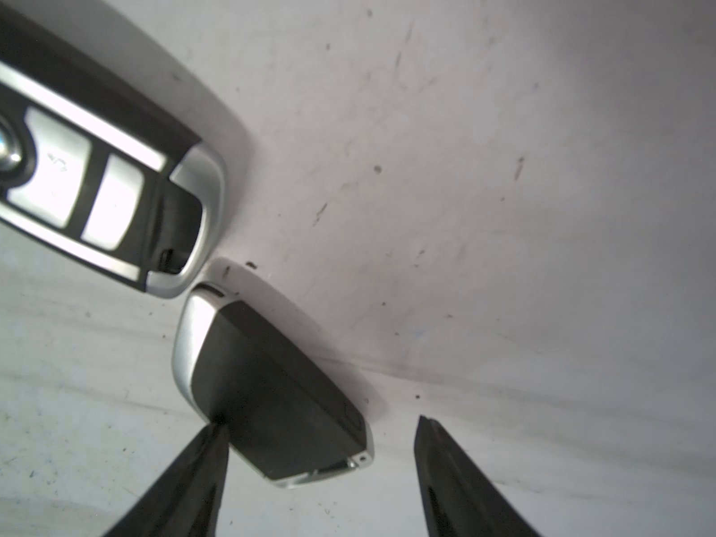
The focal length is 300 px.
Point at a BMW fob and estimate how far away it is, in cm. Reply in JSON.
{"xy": [40, 153], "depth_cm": 5.9}
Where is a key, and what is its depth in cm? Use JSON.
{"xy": [263, 371], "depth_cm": 8.6}
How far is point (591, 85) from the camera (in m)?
0.069
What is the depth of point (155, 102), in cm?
6.9
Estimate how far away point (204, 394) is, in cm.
8.9
